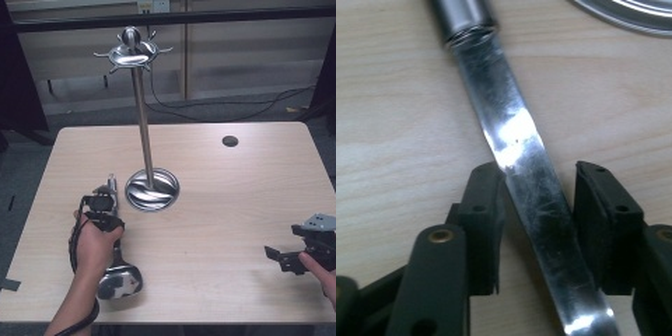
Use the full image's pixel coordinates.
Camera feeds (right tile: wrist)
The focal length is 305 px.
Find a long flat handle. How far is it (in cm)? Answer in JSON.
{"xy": [531, 183], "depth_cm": 9.3}
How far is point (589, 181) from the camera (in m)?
0.09
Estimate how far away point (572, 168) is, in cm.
11.8
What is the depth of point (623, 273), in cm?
7.5
